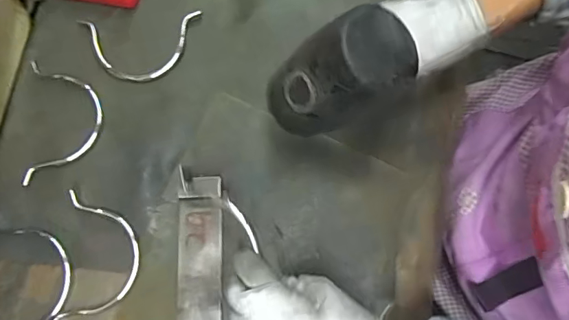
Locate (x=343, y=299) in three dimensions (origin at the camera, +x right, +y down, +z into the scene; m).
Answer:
(0.042, 0.100, 0.335)

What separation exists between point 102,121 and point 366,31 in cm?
28.5

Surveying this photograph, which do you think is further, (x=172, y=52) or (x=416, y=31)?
(x=172, y=52)

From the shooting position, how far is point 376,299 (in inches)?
16.48

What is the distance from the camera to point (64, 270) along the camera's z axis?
433 mm

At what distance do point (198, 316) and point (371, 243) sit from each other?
167mm

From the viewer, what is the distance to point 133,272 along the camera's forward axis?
0.429 metres

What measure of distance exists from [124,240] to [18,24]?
25.0 cm

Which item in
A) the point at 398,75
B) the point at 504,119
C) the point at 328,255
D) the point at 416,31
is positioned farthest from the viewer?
the point at 504,119

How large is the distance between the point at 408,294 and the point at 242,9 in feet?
1.088

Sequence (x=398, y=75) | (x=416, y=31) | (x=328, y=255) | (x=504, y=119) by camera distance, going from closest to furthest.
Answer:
(x=398, y=75) → (x=416, y=31) → (x=328, y=255) → (x=504, y=119)

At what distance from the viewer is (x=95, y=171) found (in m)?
0.449

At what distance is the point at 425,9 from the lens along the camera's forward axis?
36.5 cm

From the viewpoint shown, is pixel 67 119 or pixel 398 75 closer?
pixel 398 75

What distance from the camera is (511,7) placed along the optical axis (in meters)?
0.351

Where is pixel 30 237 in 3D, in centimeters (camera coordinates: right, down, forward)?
(-23.8, 7.2, 43.8)

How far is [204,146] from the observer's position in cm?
45.8

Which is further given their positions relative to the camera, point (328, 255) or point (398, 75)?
point (328, 255)

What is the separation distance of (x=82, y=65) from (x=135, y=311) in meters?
0.248

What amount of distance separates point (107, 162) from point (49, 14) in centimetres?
19.4

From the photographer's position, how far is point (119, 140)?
1.500 ft

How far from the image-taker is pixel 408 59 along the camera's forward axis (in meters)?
0.317

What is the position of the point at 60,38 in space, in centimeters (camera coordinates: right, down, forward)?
(-23.7, -12.9, 49.6)
